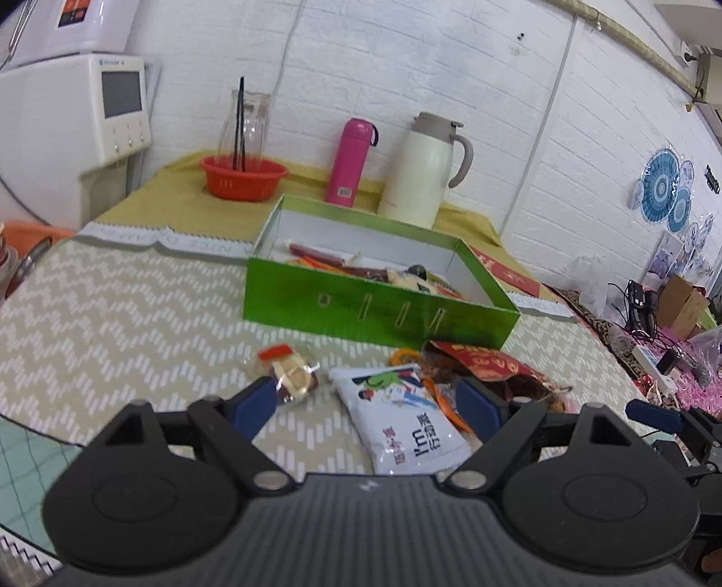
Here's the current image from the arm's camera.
The range from the camera to the spot at (553, 164) is 0.800 m.
The camera's distance to the spot at (580, 280) is greater than its distance to the spot at (475, 134) by 0.281 m.
Along the camera's viewing axis, the spot at (373, 259) is 0.505 m out.
From the look of it, the spot at (191, 385) is 0.223 m from the camera.
The 3D distance between the spot at (454, 74) and the spot at (580, 280) comes to 0.799 m.
From the lens, the spot at (445, 443) is about 0.227 m away.
Seen from the camera, the spot at (454, 74) lies at a depth of 0.644 m.
